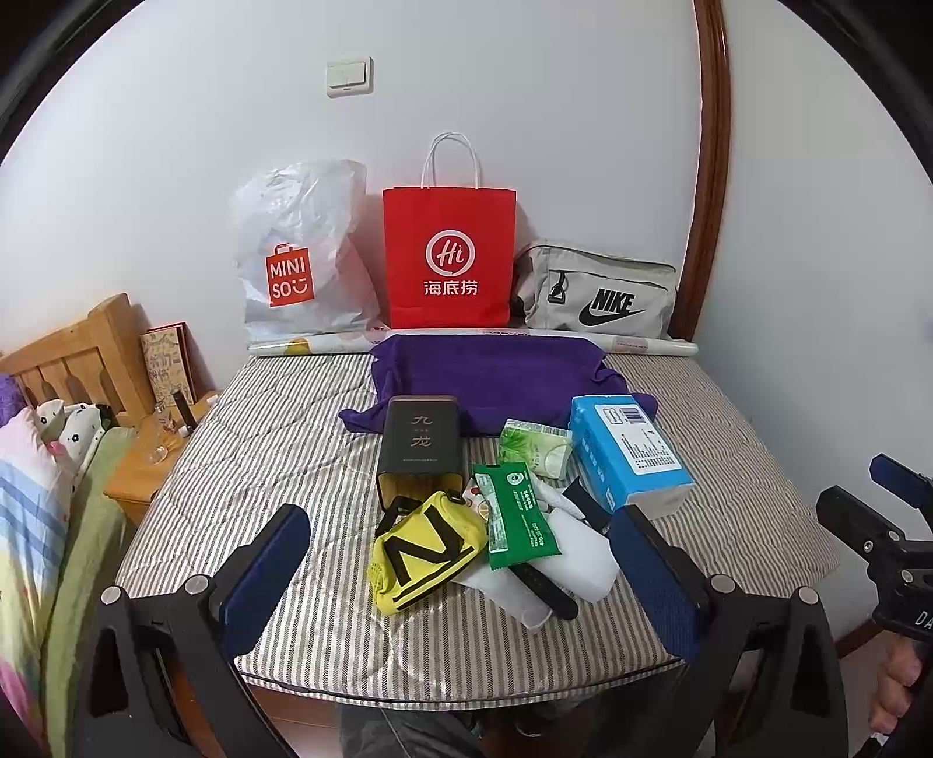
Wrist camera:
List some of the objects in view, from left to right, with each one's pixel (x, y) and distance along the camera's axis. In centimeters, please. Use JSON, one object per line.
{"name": "white plastic bag", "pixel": [300, 271], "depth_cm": 51.5}
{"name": "white tube", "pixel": [346, 342], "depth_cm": 58.4}
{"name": "yellow pouch", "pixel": [431, 544], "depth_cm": 27.4}
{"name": "red paper bag", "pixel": [449, 250], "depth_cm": 58.2}
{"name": "purple towel", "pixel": [493, 379], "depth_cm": 54.2}
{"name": "green wipes packet", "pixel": [519, 532], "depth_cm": 27.3}
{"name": "green wipes packet", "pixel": [546, 451], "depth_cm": 37.2}
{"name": "beige Nike bag", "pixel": [560, 285], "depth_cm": 62.6}
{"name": "white tube", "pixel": [586, 566], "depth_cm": 26.2}
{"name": "blue tissue pack", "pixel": [624, 459], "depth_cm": 33.1}

